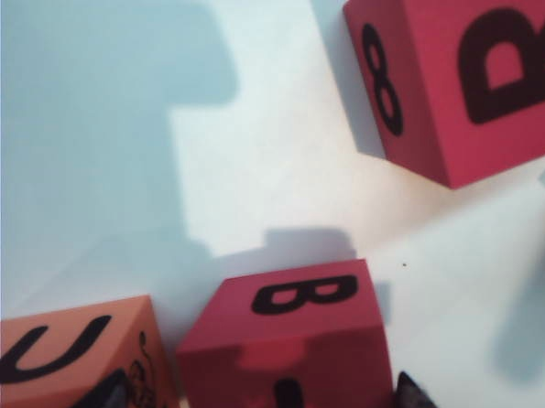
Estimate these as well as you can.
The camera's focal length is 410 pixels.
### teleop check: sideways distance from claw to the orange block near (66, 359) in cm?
5.5 centimetres left

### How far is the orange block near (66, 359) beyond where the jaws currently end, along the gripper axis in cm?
1.6 centimetres

